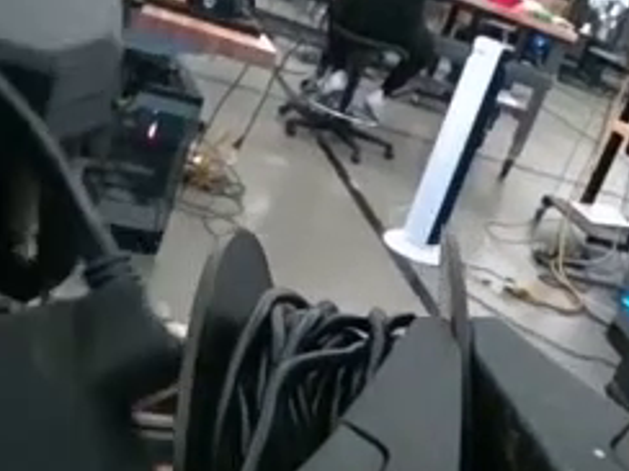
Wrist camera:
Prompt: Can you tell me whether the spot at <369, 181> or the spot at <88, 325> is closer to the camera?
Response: The spot at <88, 325>

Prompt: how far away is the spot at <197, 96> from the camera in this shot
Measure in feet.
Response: 8.3 feet

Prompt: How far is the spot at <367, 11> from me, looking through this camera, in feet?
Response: 13.7 feet

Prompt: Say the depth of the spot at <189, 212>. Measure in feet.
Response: 10.1 feet

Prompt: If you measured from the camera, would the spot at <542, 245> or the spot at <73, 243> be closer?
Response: The spot at <73, 243>

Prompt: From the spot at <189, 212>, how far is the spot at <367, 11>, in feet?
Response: 5.5 feet

